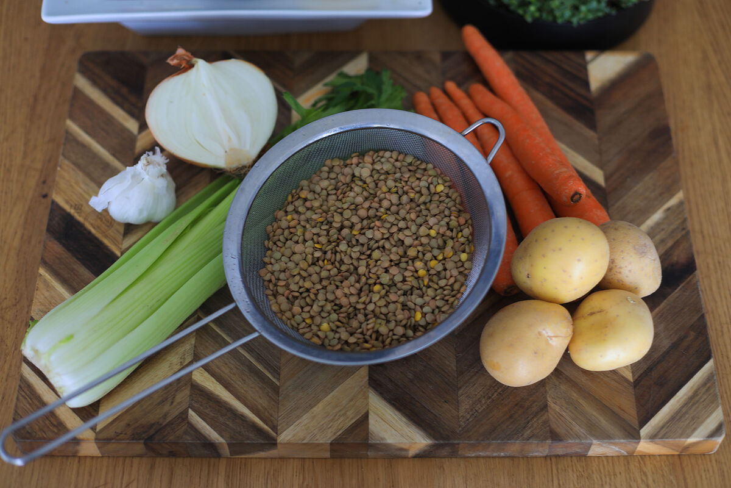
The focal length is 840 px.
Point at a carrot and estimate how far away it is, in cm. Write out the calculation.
Position in the image: (511, 240)
Edges: (435, 86), (515, 293)
Size in the image = √((515 − 435)² + (293 − 86)²) = 222 px
Real size ≈ 16.6 cm
Distance = focal length × real size / size in the image = 840 × 16.6 / 222 = 62.8 cm
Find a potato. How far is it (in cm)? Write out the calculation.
Position in the image: (560, 260)
Edges: (515, 279), (606, 240)
Size in the image = √((606 − 515)² + (279 − 240)²) = 99 px
Real size ≈ 6.2 cm
Distance = focal length × real size / size in the image = 840 × 6.2 / 99 = 52.6 cm
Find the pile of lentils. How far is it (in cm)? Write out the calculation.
Position in the image: (368, 252)
Edges: (274, 310), (458, 196)
Size in the image = √((458 − 274)² + (310 − 196)²) = 216 px
Real size ≈ 14.2 cm
Distance = focal length × real size / size in the image = 840 × 14.2 / 216 = 55.2 cm
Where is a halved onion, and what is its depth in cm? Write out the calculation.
Position in the image: (213, 112)
Edges: (147, 103), (275, 119)
Size in the image = √((275 − 147)² + (119 − 103)²) = 129 px
Real size ≈ 9.1 cm
Distance = focal length × real size / size in the image = 840 × 9.1 / 129 = 59.3 cm
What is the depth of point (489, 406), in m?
0.543
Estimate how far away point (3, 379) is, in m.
0.580
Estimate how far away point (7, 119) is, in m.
0.668
